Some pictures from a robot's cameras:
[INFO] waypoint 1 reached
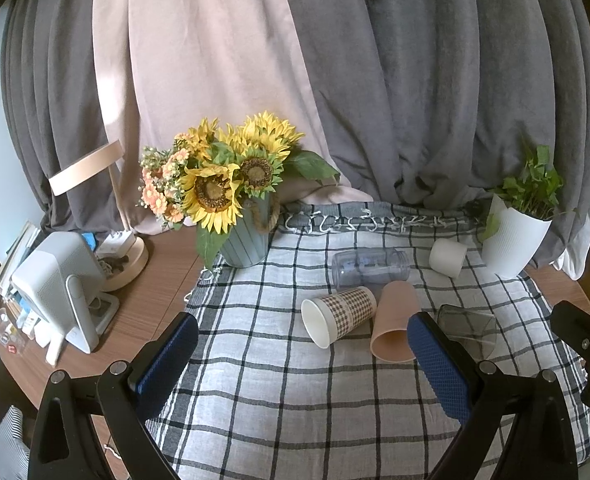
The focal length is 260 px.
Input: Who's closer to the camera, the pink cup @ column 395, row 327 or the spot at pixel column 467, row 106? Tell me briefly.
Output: Looks like the pink cup @ column 395, row 327.
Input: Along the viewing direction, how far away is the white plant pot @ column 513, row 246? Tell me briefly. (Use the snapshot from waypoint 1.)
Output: Around 34.5 centimetres.
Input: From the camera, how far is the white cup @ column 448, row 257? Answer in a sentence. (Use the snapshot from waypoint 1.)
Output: The white cup @ column 448, row 257 sits about 39.2 centimetres away.
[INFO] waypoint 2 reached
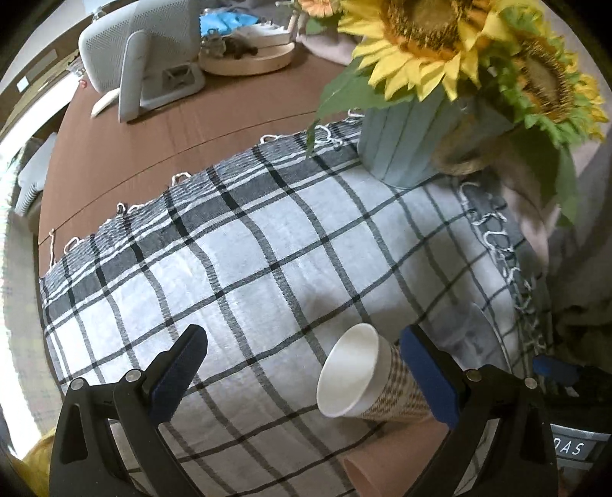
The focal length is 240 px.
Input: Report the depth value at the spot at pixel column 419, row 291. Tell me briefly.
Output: Maybe 22.0 centimetres.
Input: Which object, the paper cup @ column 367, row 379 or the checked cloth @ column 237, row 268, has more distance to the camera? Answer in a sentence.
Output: The checked cloth is deeper.
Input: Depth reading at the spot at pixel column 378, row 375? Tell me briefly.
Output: Roughly 12.5 centimetres from the viewpoint.
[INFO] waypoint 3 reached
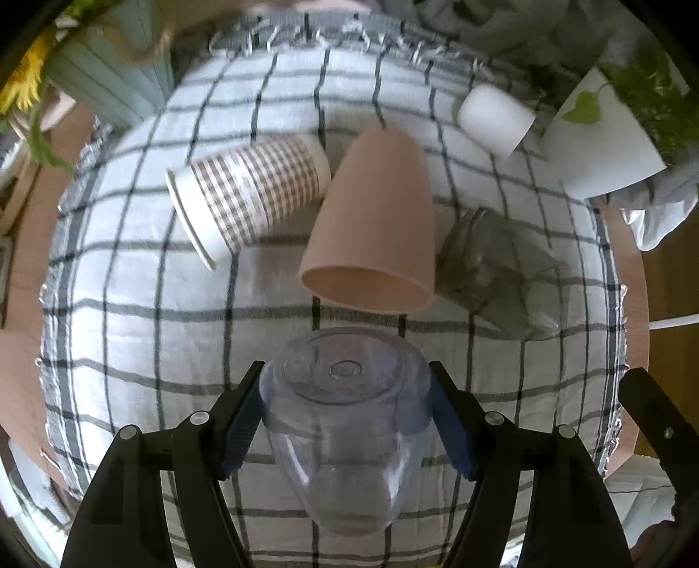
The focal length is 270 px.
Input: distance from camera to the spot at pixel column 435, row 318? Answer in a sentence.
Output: The camera is 18.9 centimetres from the spot at pixel column 435, row 318.
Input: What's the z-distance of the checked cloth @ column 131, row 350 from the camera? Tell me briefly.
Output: Estimated at 15.7 centimetres.
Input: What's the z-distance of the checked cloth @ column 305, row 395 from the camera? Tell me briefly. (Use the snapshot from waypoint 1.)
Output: Estimated at 28.2 centimetres.
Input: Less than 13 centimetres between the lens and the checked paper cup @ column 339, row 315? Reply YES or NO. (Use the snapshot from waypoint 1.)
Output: NO.
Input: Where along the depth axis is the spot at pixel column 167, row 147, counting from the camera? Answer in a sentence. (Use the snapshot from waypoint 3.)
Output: Its depth is about 18.5 centimetres.
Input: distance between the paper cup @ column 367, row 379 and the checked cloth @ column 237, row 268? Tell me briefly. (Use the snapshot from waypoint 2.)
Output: roughly 13.6 centimetres
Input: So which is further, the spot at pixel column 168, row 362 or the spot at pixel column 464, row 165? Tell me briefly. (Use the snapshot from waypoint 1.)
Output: Looks like the spot at pixel column 464, row 165.
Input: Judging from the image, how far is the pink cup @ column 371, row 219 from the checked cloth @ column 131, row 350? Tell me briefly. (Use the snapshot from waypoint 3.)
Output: approx 19.9 centimetres
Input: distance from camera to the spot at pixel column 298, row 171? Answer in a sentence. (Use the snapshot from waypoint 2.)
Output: The camera is 23.7 centimetres from the spot at pixel column 298, row 171.
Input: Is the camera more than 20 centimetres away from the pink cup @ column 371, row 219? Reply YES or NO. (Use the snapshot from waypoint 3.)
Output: NO.
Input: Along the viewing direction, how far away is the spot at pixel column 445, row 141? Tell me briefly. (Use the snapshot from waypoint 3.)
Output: 21.8 centimetres from the camera.
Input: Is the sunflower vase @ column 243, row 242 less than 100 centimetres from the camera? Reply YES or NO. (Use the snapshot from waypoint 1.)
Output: YES.
